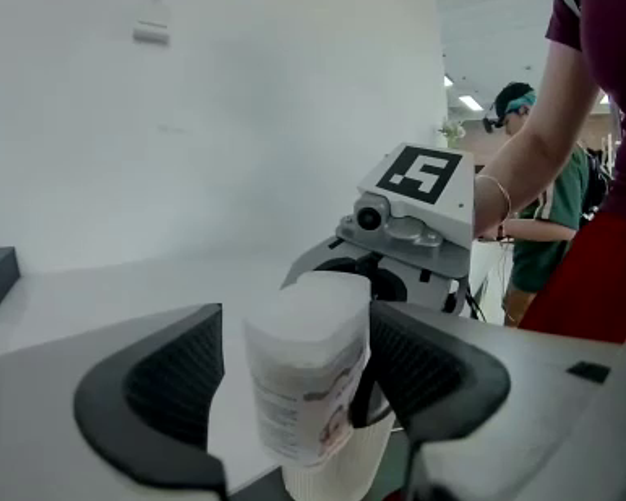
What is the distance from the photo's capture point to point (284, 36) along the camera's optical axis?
0.590 meters

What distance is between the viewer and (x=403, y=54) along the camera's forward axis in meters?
1.061

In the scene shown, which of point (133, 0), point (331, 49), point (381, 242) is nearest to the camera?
point (381, 242)

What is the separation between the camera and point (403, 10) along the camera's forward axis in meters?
0.996

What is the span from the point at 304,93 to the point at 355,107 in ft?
0.948

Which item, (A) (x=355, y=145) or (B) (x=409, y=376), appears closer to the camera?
(B) (x=409, y=376)

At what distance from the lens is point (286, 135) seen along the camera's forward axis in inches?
27.67

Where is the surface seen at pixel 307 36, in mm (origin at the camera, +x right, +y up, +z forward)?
(-14, 739, 644)

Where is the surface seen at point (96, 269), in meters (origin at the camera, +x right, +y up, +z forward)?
(-0.475, -0.071, 0.448)

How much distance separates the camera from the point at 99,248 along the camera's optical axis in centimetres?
45.5

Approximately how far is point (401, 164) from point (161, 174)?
1.792ft

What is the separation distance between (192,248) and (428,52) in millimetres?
1920

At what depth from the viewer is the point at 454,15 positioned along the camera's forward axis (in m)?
1.612

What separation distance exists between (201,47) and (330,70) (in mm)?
495

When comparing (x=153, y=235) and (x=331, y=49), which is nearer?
(x=153, y=235)

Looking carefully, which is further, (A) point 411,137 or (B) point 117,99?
(A) point 411,137

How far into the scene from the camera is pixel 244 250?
71.0cm

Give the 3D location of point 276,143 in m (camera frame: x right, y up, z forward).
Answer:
(-0.111, 0.322, 0.686)

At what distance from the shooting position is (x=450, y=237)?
16.4cm

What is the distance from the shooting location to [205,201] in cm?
59.3

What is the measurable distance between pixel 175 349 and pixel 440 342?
77 millimetres

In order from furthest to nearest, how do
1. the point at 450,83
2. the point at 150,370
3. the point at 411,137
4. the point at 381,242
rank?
1. the point at 450,83
2. the point at 411,137
3. the point at 381,242
4. the point at 150,370

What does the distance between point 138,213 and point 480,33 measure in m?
3.704
